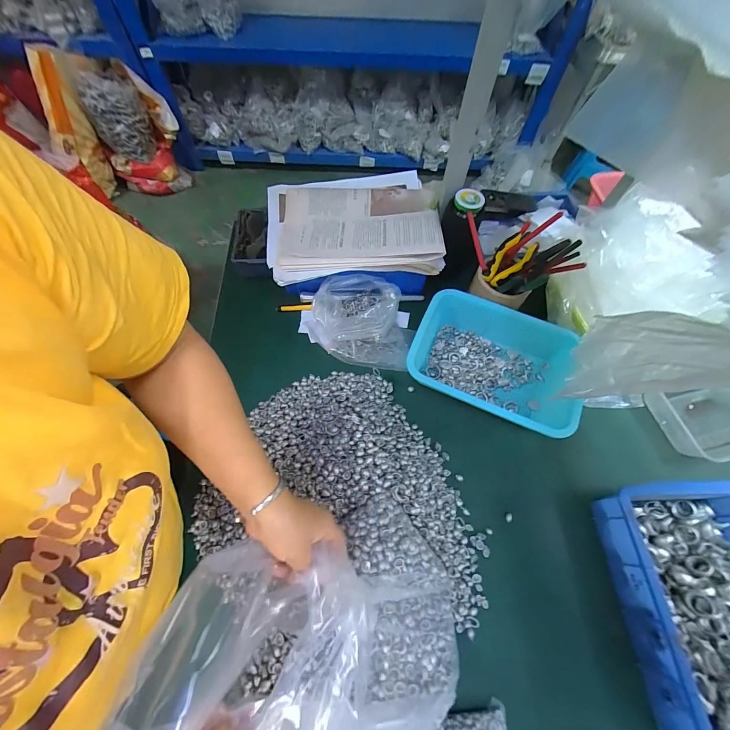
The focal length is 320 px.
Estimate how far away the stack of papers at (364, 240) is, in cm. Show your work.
Opposite edges: (266, 239), (441, 227)
Physical size ≈ 32.0 cm
Size in the image = √((441 − 266)² + (239 − 227)²) = 175 px
Distance from the camera = focal length × physical size ÷ size in the image = 320 × 32.0 ÷ 175 = 58.5 cm
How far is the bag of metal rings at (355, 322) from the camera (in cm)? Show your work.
Opposite edges: (302, 323), (399, 323)
Physical size ≈ 17.2 cm
Size in the image = 399 − 302 = 97 px
Distance from the camera = focal length × physical size ÷ size in the image = 320 × 17.2 ÷ 97 = 56.7 cm
